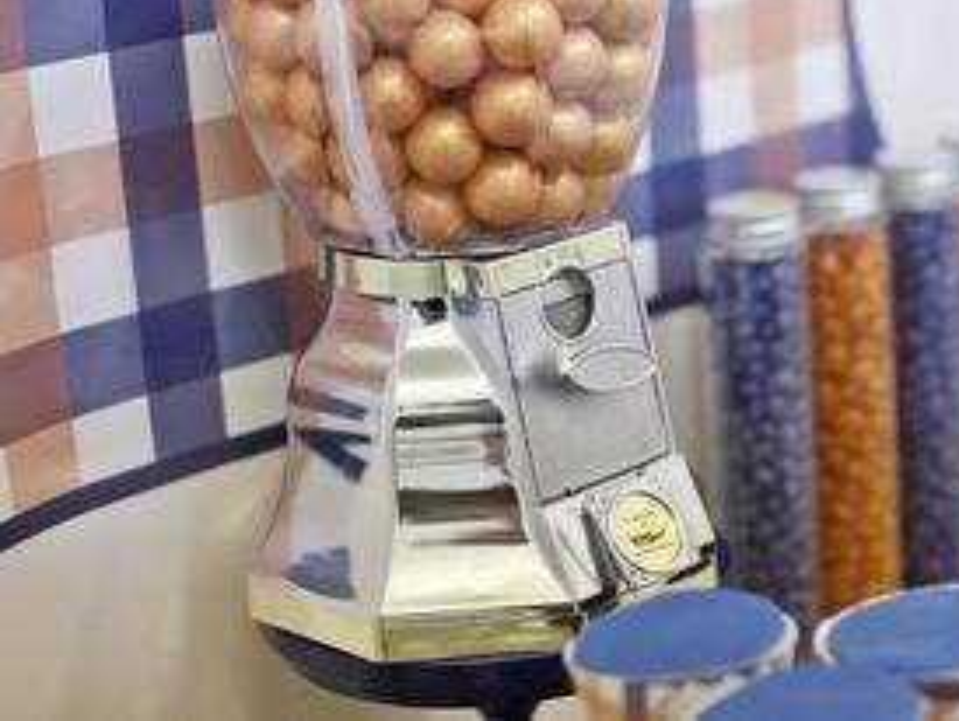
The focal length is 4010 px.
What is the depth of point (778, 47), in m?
1.567
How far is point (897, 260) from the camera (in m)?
1.539
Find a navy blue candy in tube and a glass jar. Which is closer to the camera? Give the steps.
Navy blue candy in tube: pixel (932, 365), depth ≈ 153.8 cm
Glass jar: pixel (442, 19), depth ≈ 124.8 cm
Compare the depths: 124.8 < 153.8
Closer to the camera: glass jar
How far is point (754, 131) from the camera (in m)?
1.560
